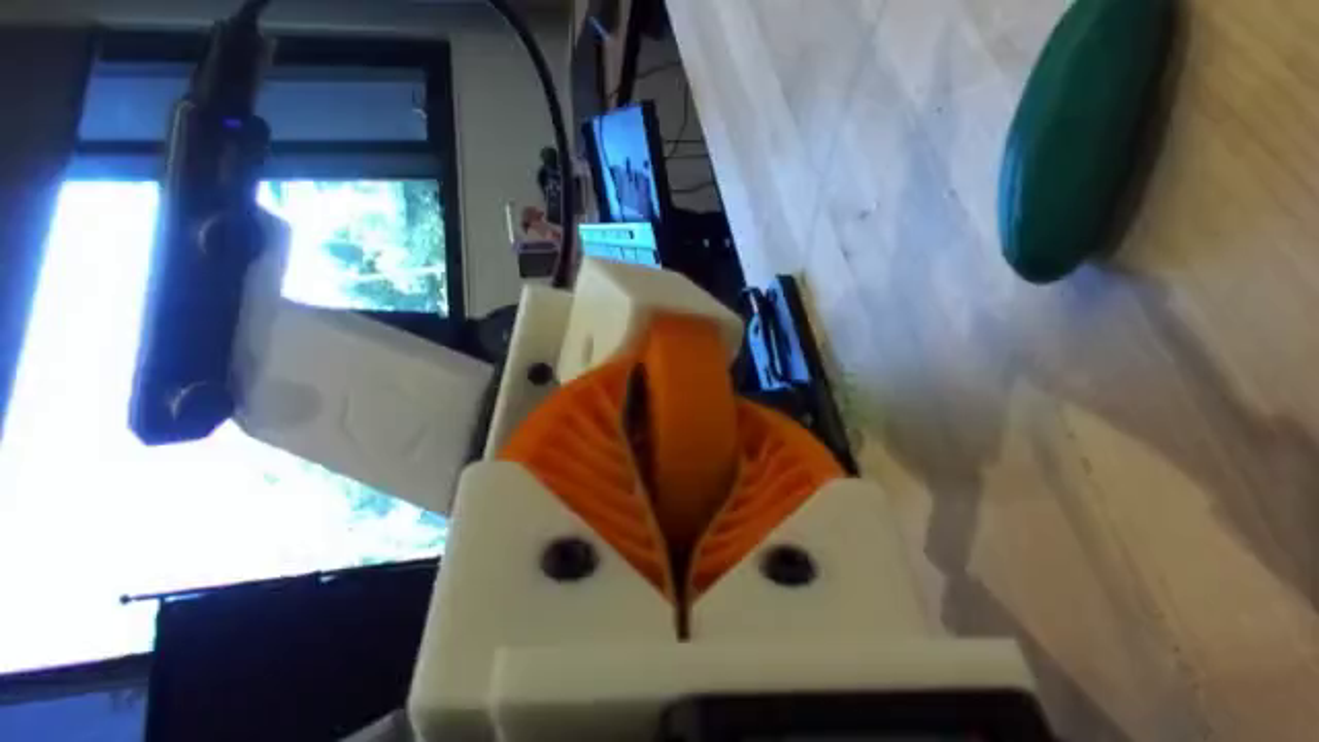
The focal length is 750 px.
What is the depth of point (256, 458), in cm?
238.4
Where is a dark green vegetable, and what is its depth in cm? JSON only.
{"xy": [1083, 132], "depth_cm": 21.4}
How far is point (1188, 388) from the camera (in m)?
0.210
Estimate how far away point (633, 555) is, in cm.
14.9
